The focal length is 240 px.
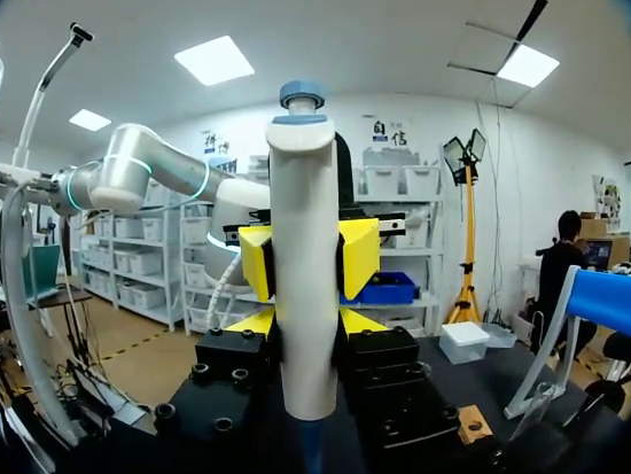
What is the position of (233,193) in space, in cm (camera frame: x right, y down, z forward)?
(-11.7, -6.1, 32.8)

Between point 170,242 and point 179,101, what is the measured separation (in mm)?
1727

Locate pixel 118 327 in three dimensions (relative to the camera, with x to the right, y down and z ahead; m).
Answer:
(-2.095, 1.028, 1.827)

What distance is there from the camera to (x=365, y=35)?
1408 millimetres

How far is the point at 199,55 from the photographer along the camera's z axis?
149.8 centimetres

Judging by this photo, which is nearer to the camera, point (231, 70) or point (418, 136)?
point (231, 70)

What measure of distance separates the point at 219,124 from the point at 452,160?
2.635 m

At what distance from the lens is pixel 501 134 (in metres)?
2.042

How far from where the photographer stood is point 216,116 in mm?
2622

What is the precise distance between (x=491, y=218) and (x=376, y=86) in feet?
6.178

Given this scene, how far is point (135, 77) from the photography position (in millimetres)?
1587

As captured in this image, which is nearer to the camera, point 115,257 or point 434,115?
point 434,115

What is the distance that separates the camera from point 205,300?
2.349 m

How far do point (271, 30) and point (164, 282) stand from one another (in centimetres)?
257.6

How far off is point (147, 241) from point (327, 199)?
276.2 cm

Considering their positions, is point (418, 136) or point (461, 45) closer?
point (461, 45)

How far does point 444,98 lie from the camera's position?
7.075 ft

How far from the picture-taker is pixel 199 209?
8.090 ft

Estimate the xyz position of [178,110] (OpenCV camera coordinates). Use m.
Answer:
(-1.806, -1.635, 2.495)

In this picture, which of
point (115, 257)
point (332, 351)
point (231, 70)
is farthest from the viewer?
point (115, 257)

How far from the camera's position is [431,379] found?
1.418ft

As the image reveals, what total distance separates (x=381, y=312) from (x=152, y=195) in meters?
2.637

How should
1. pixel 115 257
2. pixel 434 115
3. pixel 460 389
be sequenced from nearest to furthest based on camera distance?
pixel 460 389
pixel 434 115
pixel 115 257
